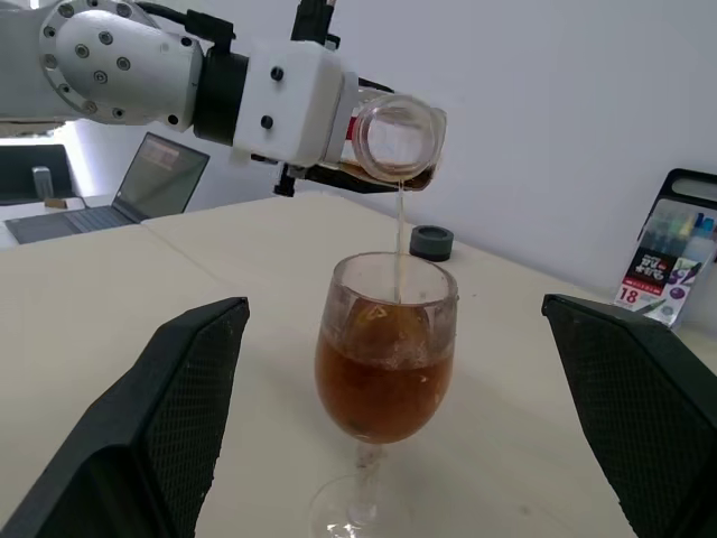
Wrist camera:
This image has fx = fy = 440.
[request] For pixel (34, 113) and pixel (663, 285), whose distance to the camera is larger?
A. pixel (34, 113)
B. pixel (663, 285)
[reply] B
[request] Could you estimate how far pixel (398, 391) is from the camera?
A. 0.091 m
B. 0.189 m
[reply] B
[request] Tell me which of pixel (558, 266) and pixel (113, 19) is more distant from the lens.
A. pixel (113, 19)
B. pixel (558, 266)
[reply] B
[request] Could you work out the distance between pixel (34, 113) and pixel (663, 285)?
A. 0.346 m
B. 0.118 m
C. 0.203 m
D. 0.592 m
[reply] D
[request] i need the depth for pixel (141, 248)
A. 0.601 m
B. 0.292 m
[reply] A
